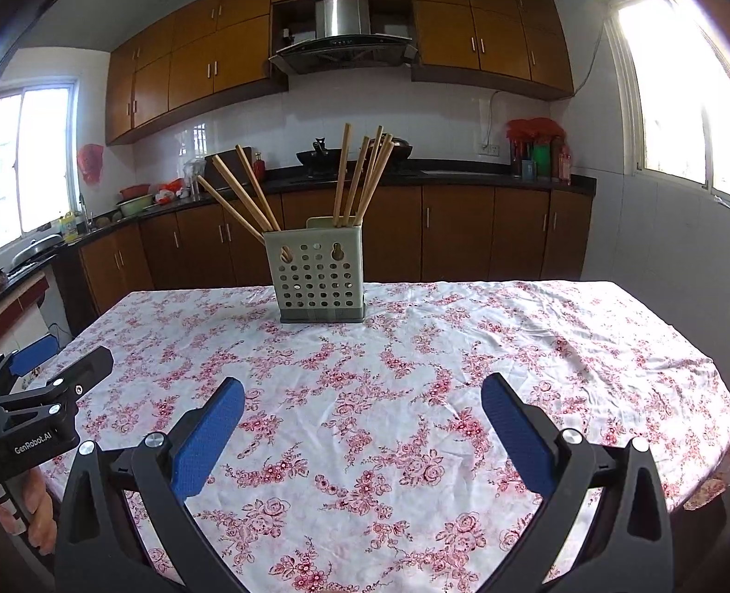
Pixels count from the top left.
Which one is closer up, the point at x=490, y=477 or the point at x=353, y=360?
The point at x=490, y=477.
What is the distance between the point at x=490, y=477 and the point at x=233, y=471, measured point to point? A rough figure will do.
221 millimetres.
Is the point at x=299, y=335 nearer to the point the photo was taken from than the point at x=400, y=390?
No.
